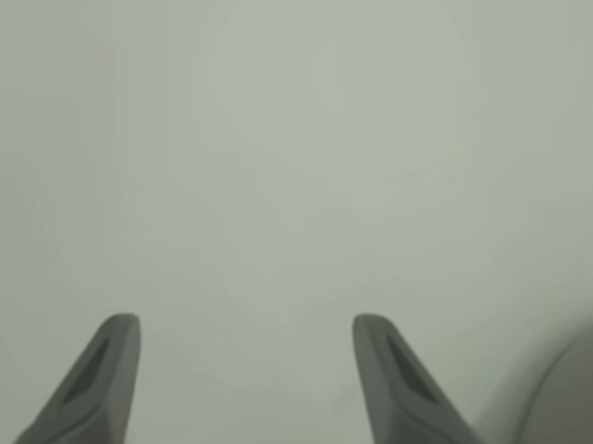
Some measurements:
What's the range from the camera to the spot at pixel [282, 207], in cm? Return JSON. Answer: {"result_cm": 51.8}
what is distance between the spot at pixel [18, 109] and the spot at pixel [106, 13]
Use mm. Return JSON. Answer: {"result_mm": 101}
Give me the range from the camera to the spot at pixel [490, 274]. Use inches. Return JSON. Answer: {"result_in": 24.7}
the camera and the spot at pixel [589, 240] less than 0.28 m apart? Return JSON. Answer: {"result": false}
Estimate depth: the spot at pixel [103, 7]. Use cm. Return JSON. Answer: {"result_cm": 41.1}
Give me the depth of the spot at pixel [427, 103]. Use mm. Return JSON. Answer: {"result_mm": 523}
